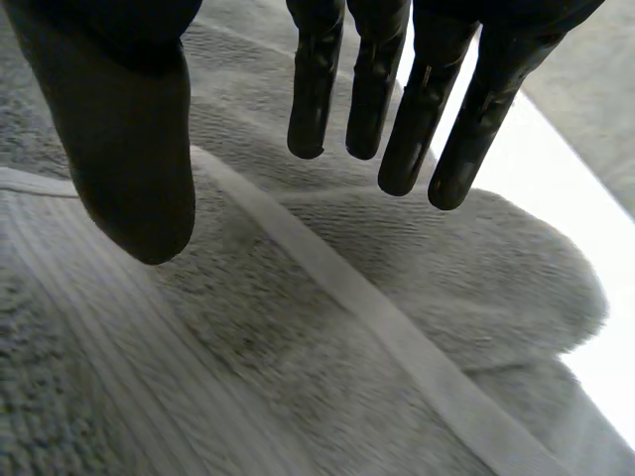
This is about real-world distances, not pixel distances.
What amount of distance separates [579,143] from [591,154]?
0.89 inches

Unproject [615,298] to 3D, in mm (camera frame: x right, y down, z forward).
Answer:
(311, 66, 400)

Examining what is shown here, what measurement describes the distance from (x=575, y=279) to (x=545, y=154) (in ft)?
0.659

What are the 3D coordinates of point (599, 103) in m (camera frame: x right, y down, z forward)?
(0.392, -0.180, 0.531)

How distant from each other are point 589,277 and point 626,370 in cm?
9.3

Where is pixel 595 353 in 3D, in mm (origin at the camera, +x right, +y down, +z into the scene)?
(259, 109, 355)

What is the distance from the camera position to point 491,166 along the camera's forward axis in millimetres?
454

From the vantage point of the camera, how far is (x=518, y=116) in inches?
21.75

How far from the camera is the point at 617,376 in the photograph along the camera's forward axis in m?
0.349

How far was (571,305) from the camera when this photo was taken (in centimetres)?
37.2

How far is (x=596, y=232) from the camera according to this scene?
1.485 ft

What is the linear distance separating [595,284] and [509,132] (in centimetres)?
22.1

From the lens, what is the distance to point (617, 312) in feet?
1.280

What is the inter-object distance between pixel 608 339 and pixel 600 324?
0.015 meters

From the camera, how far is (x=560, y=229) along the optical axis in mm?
428

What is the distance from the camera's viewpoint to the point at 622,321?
1.264ft

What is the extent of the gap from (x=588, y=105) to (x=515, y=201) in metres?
0.245

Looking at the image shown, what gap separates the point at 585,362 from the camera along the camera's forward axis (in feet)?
1.135
